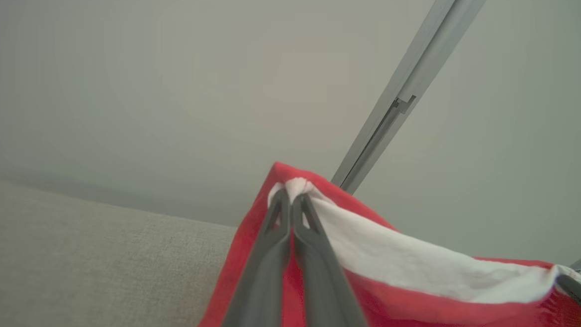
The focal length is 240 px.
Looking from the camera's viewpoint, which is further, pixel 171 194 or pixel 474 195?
pixel 474 195

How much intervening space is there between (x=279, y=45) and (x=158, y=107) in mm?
194

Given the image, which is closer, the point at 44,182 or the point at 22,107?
the point at 22,107

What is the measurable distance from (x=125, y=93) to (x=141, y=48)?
6.9 cm

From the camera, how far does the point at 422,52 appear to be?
36.9 centimetres

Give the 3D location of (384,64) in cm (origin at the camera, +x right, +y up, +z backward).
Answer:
(14.3, 15.0, -36.8)

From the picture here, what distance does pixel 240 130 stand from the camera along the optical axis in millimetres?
392

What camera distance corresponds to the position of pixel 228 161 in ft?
1.37

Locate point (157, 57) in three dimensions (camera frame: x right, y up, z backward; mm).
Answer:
(-174, 139, -321)

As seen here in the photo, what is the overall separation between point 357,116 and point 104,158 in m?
0.41

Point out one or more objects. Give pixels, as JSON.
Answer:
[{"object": "red shorts", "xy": [424, 322]}]

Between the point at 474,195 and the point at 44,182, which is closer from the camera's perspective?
the point at 44,182

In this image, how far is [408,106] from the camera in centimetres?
41.4

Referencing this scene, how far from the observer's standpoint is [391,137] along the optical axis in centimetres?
44.2

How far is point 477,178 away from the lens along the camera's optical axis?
511 millimetres

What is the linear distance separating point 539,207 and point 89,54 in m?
0.95

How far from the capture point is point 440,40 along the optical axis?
36.4 centimetres

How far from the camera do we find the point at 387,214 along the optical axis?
0.54 meters
